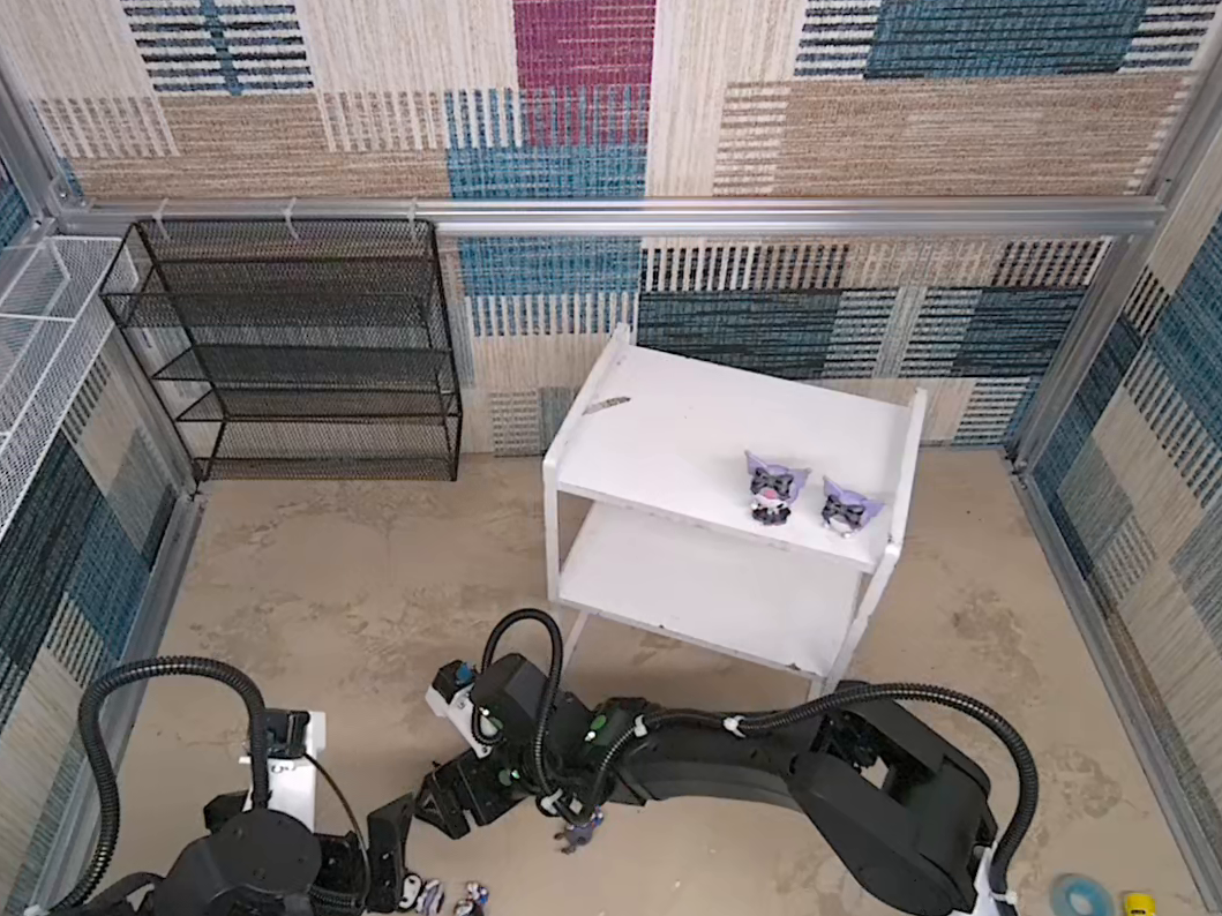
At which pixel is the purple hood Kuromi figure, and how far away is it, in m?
(842, 511), 0.680 m
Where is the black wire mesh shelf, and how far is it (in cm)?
(284, 363), 114.0 cm
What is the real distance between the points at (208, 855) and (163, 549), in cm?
85.7
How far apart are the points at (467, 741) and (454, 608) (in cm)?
28.1
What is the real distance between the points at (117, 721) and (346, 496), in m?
0.395
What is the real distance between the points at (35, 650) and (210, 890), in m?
0.622
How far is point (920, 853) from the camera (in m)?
0.521
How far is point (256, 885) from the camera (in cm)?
45.0
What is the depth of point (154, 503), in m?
1.203
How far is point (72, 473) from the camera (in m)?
0.999
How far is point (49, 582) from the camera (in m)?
0.949
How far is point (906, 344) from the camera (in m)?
1.146
